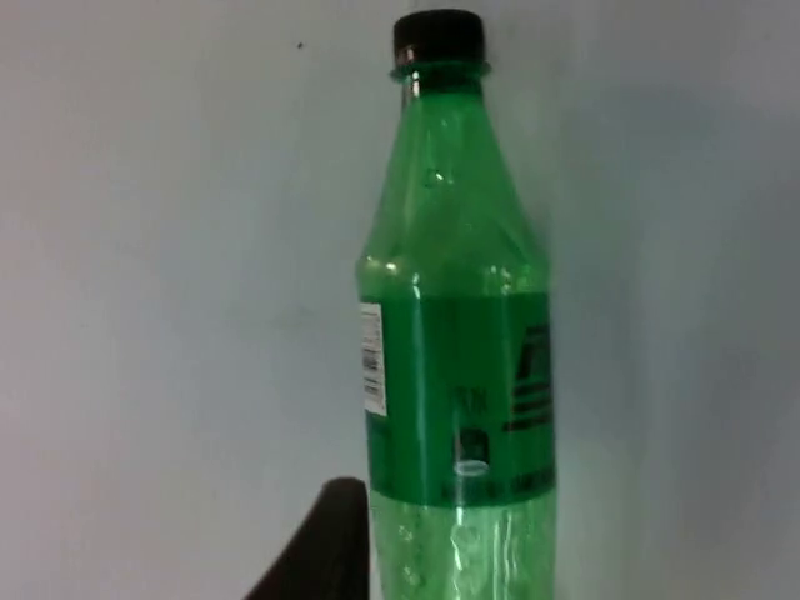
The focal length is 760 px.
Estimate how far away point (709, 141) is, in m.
0.264
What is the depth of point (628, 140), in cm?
26.8
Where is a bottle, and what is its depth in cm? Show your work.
Location: (454, 278)
Edge pixels: (361, 309), (548, 302)
Span in the image = √((548 − 361)² + (309 − 302)²) = 187 px
Real span ≈ 5.7 cm
Depth = focal length × real span / span in the image = 760 × 5.7 / 187 = 23.2 cm
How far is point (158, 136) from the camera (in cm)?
28.9
